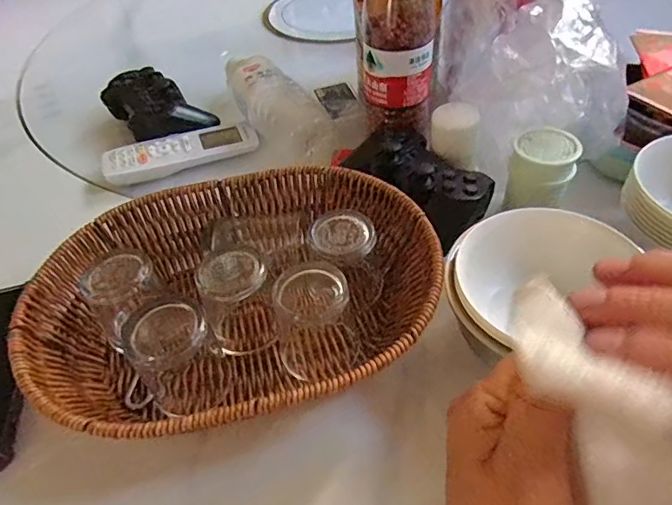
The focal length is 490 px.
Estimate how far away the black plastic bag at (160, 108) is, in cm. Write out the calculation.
Edges: (100, 94), (220, 123)
Physical size across the line of sight ≈ 14.2 cm
Size in the image = sqrt((220 - 100)^2 + (123 - 94)^2) = 123 px
Distance from the camera = focal length * physical size / size in the image = 490 * 14.2 / 123 = 56.6 cm
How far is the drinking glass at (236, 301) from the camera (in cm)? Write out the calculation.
Edges: (227, 249), (244, 355)
Physical size across the line of sight ≈ 7.5 cm
Size in the image = sqrt((244 - 227)^2 + (355 - 249)^2) = 107 px
Distance from the camera = focal length * physical size / size in the image = 490 * 7.5 / 107 = 34.3 cm
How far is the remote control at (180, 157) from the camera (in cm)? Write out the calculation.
Edges: (101, 170), (258, 138)
Physical size across the line of sight ≈ 16.9 cm
Size in the image = sqrt((258 - 101)^2 + (170 - 138)^2) = 160 px
Distance from the camera = focal length * physical size / size in the image = 490 * 16.9 / 160 = 51.8 cm
